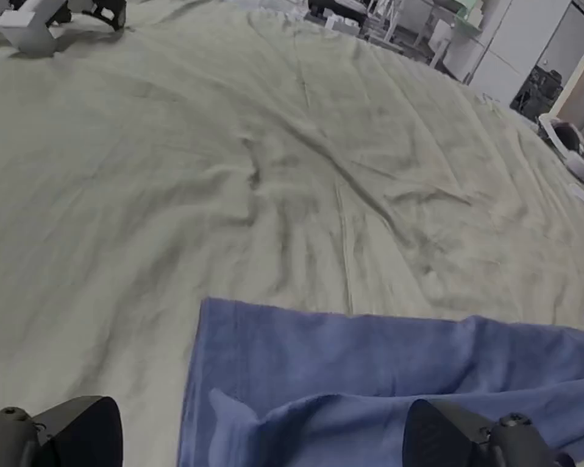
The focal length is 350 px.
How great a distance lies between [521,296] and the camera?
0.309 metres

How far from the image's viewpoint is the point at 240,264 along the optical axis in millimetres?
220

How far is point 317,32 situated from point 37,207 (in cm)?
79.4

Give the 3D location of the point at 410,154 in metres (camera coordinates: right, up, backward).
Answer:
(0.154, 0.103, -0.427)

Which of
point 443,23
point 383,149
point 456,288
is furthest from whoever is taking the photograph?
point 443,23

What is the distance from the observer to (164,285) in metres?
0.191

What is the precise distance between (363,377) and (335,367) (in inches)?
0.68

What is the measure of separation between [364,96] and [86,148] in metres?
0.425

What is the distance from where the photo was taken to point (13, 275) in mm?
158

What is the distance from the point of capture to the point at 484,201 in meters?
0.419

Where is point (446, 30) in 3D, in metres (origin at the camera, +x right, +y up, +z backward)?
(1.986, 2.566, -3.660)

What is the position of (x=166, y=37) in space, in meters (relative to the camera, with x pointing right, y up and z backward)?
(-0.194, 0.317, -0.474)

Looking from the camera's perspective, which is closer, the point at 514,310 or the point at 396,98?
the point at 514,310

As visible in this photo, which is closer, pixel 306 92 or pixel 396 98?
pixel 306 92

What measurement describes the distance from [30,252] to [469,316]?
0.307 m

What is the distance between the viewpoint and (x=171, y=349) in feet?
0.546

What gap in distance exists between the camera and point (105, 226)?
0.205 metres

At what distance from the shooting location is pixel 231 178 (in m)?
0.277

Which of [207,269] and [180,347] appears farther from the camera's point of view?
[207,269]

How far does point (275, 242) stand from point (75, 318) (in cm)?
14.0

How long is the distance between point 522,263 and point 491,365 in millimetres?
201

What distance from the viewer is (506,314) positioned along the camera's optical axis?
279mm

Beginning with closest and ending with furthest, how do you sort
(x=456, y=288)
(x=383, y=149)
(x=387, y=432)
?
(x=387, y=432)
(x=456, y=288)
(x=383, y=149)
